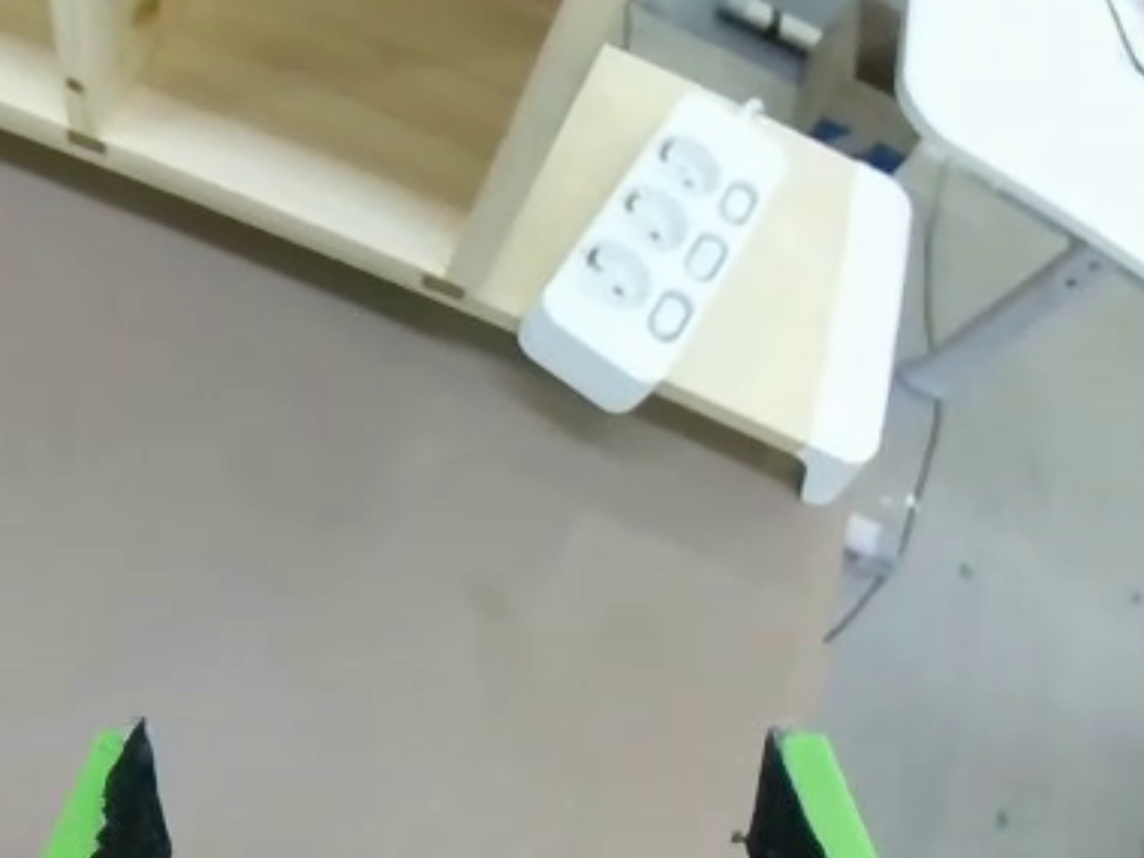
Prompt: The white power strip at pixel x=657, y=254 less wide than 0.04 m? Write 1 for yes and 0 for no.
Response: 0

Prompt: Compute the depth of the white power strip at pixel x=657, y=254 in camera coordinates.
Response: 50.9 cm

